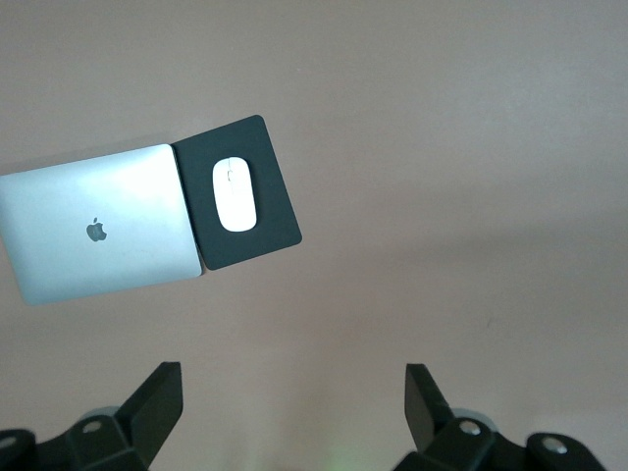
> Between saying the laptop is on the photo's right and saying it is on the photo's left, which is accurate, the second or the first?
the second
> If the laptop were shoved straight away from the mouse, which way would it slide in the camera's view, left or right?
left
